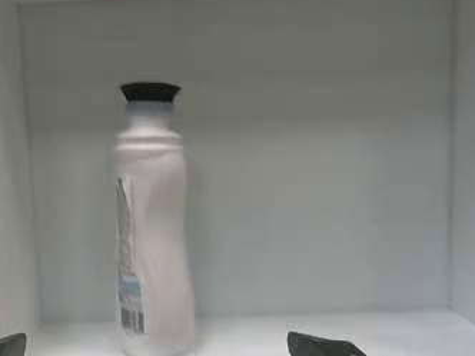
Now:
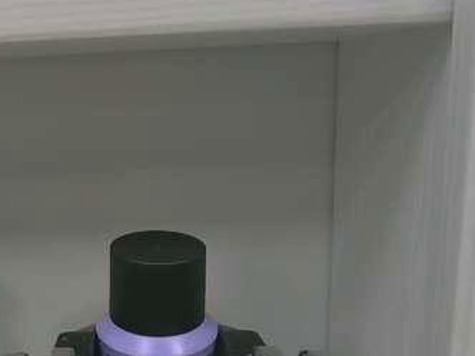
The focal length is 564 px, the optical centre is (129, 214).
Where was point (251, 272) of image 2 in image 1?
[388, 156]
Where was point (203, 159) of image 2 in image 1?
[352, 66]
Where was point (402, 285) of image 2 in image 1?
out of view
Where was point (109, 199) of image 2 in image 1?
[279, 97]
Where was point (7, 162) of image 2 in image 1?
[205, 69]
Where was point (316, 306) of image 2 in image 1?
[441, 184]
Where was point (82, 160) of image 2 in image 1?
[260, 67]
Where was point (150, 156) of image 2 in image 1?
[312, 64]
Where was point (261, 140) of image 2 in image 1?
[396, 51]
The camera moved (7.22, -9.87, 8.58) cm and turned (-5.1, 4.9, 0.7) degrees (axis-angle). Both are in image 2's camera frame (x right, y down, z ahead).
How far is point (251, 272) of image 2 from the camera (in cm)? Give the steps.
In image 1: (388, 156)
Lens distortion: small
With the camera's turn undone = (388, 156) rotated by (5.1, -4.9, -0.7) degrees = (334, 105)
Disparity in y = 105 - 272 = -167 px
Pixels from centre = 105 - 214 = -109 px
Depth = (focal length * move down - pixels from centre * move ahead) / disparity = (564 * (-9.87) - (-109) * 8.58) / (-167) = (-5566.68 - (-935.22)) / (-167) = -4631.46 / (-167) = 27.7 cm
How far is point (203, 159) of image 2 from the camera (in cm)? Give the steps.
In image 1: (352, 66)
Lens distortion: small
With the camera's turn undone = (352, 66) rotated by (5.1, -4.9, -0.7) degrees = (301, 14)
Disparity in y = 14 - 159 = -145 px
Pixels from centre = 14 - 214 = -200 px
Depth = (focal length * move down - pixels from centre * move ahead) / disparity = (564 * (-9.87) - (-200) * 8.58) / (-145) = (-5566.68 - (-1716)) / (-145) = -3850.68 / (-145) = 26.6 cm
